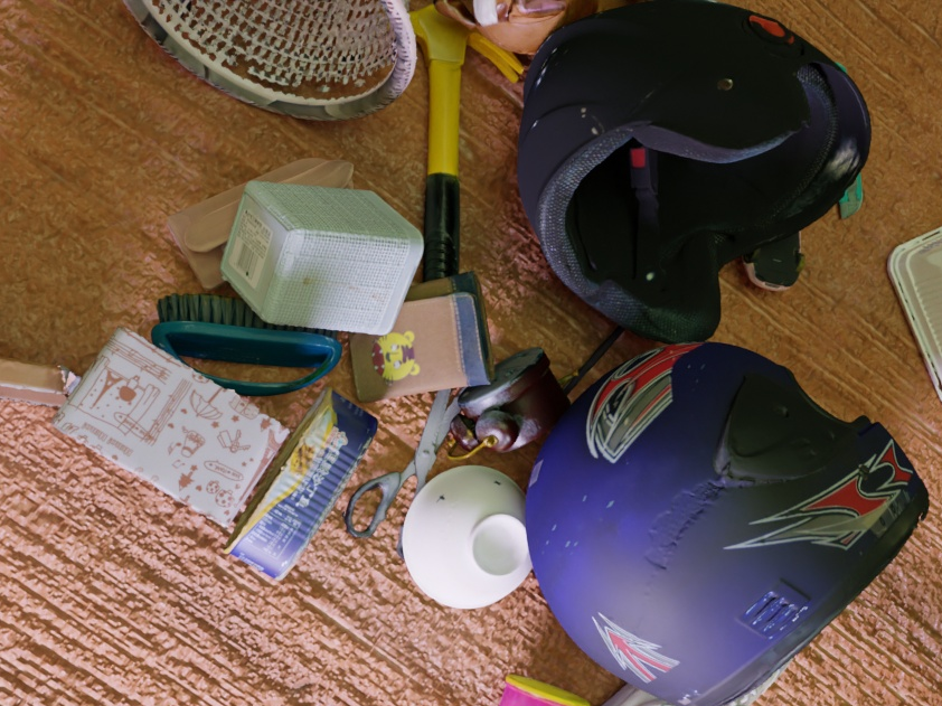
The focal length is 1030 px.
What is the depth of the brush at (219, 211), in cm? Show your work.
Opposite edges: (181, 253), (353, 167)
Real span across the view: about 14.9 cm
Span in the image = sqrt((353 - 181)^2 + (253 - 167)^2) = 192 px
Depth = focal length * real span / span in the image = 1030 * 14.9 / 192 = 79.9 cm
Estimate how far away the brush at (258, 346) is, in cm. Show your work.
Opposite edges: (156, 304), (332, 369)
Real span across the view: about 14.4 cm
Span in the image = sqrt((332 - 156)^2 + (369 - 304)^2) = 188 px
Depth = focal length * real span / span in the image = 1030 * 14.4 / 188 = 78.9 cm
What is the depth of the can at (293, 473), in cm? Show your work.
Opposite edges: (353, 402), (254, 568)
Real span across the view: about 14.9 cm
Span in the image = sqrt((353 - 254)^2 + (568 - 402)^2) = 193 px
Depth = focal length * real span / span in the image = 1030 * 14.9 / 193 = 79.5 cm
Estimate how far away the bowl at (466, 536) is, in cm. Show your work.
Opposite edges: (465, 464), (465, 609)
Real span across the view: about 11.5 cm
Span in the image = 609 - 464 = 145 px
Depth = focal length * real span / span in the image = 1030 * 11.5 / 145 = 81.7 cm
